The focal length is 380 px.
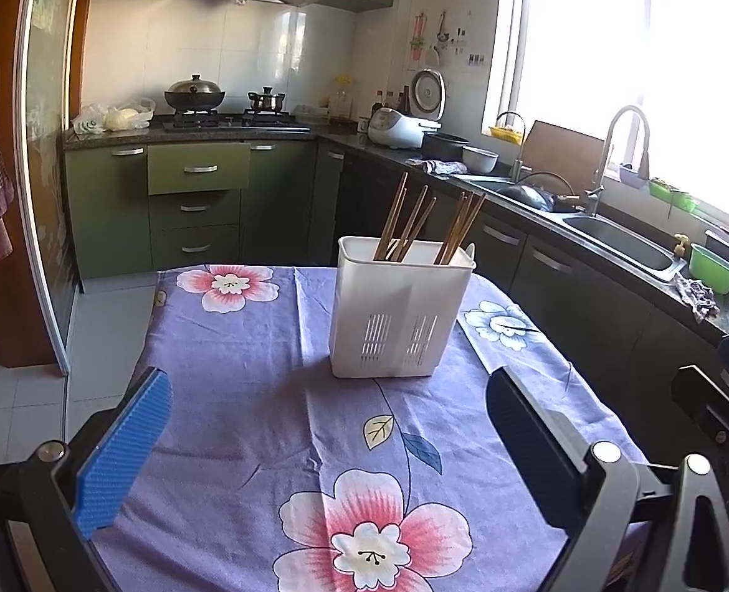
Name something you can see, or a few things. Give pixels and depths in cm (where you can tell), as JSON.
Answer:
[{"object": "white plastic utensil holder", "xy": [397, 315], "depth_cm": 41.1}, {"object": "sink", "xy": [621, 244]}]

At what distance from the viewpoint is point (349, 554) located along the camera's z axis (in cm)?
26.1

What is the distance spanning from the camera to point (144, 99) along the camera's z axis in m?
1.684

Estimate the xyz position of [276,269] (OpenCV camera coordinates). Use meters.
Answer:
(-0.153, -0.045, 0.655)

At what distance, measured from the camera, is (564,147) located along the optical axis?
130.9 centimetres

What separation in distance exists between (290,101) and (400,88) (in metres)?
0.722

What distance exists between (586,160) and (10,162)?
6.499 ft

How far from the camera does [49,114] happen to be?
1005 millimetres

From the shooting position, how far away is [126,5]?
1337 millimetres

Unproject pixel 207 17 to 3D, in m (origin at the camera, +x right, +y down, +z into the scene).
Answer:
(-0.871, -1.599, 1.635)

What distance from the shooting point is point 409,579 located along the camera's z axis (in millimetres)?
246

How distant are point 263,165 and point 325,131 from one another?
1.372 ft

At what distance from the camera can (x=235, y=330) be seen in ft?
1.615

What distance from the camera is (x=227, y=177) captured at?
160.1cm

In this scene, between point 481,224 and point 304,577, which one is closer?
point 304,577

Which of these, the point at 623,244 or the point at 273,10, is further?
the point at 273,10

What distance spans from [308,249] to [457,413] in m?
1.835
